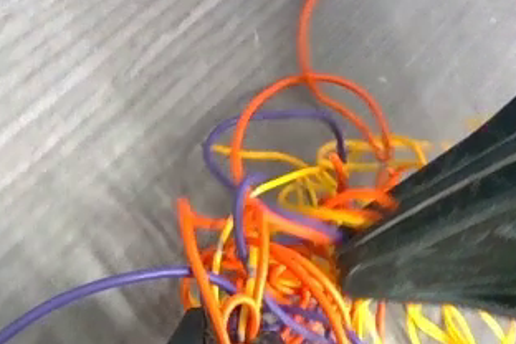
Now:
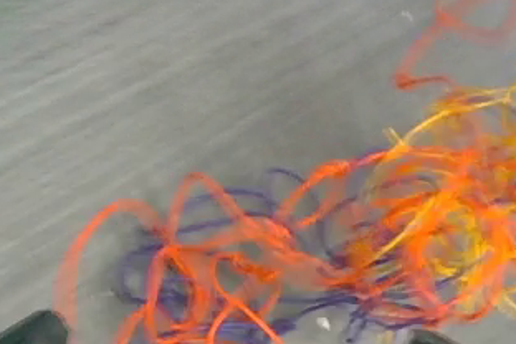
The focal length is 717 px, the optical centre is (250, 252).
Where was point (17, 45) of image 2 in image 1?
out of view
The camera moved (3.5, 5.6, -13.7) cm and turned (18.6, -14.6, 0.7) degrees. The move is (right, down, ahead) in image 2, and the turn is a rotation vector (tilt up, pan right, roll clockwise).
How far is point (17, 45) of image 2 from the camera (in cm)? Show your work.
Match in image 1: out of view, so can't triangulate
Depth by eye: about 27.0 cm
